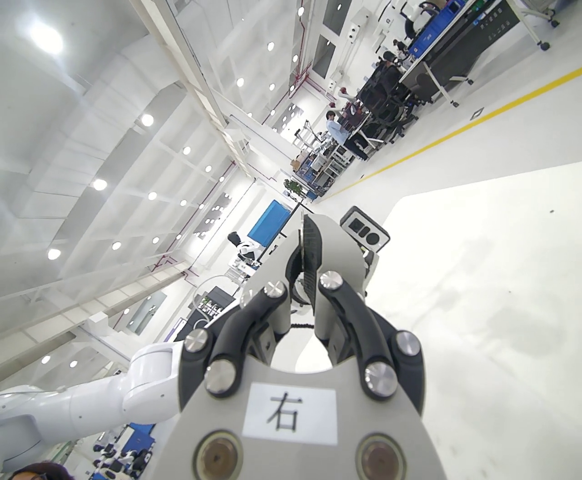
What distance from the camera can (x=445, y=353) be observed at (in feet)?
0.853

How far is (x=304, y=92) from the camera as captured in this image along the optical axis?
6361 millimetres

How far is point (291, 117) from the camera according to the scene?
20.904ft

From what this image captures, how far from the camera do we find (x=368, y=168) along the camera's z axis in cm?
393.2

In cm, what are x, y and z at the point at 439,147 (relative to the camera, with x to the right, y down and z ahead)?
(146.3, -71.9, 201.8)

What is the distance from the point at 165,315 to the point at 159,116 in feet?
16.700

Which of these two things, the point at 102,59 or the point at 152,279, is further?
the point at 152,279

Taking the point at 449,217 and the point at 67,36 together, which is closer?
the point at 449,217

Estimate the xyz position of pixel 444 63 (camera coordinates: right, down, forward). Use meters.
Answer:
(1.578, -1.591, 2.054)

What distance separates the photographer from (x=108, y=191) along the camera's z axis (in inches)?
142.02

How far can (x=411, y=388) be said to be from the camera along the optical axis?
0.061 metres

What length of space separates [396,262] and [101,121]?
390.7 centimetres

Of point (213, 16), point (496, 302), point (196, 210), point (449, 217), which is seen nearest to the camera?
point (496, 302)

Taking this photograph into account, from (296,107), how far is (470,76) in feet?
15.650

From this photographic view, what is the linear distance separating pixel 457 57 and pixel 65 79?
413.6cm

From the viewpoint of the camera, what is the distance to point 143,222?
4794 millimetres

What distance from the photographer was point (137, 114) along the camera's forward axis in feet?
10.580

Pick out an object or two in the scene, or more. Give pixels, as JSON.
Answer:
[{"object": "key", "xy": [301, 233]}]
